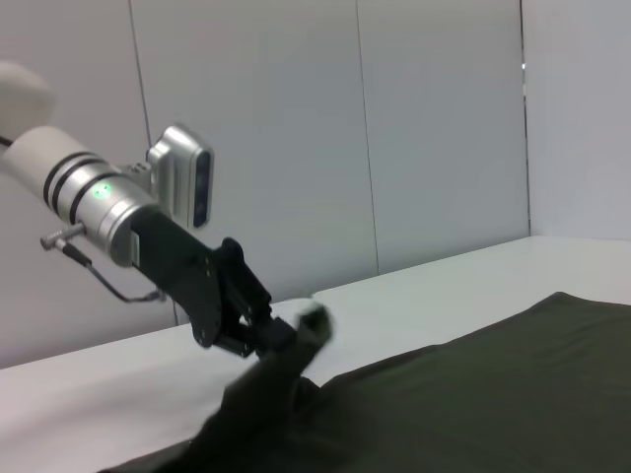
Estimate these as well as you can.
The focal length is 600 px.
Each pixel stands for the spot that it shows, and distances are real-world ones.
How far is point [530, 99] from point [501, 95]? about 6.9 cm
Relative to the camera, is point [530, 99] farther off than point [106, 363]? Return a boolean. true
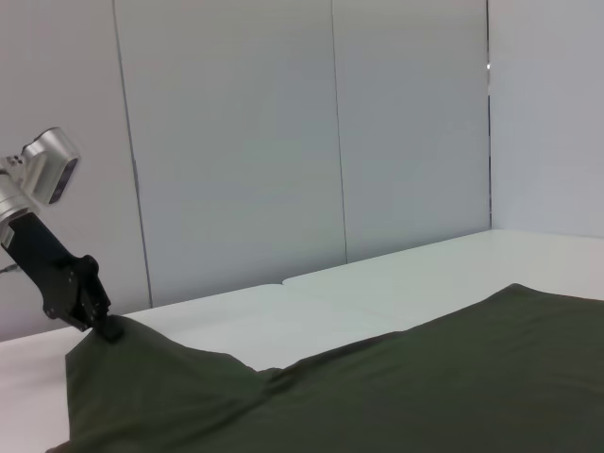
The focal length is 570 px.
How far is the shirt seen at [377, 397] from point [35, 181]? about 46.6 cm
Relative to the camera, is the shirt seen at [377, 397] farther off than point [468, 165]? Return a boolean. false
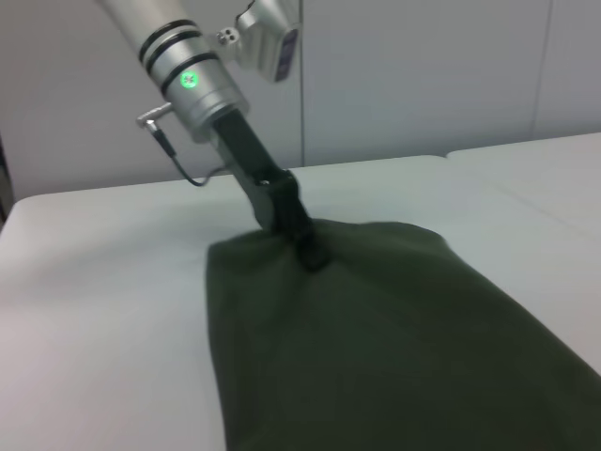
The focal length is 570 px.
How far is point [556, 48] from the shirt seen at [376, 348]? about 71.0 cm
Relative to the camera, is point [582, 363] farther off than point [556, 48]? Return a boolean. false
